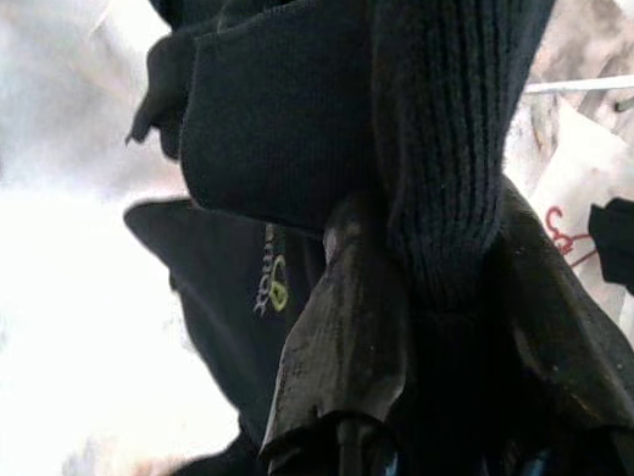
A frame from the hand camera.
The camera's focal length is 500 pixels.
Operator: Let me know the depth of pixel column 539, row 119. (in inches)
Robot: Roughly 40.4in from the viewpoint.
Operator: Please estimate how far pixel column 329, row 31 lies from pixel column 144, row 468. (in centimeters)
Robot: Looks like 88.1cm.
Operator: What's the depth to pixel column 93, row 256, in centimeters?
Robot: Looks like 73.3cm.
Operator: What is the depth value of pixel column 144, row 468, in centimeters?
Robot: Maybe 82.2cm.
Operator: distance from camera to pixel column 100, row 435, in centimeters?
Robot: Roughly 78.6cm.
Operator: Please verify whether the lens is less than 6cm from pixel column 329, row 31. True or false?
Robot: False
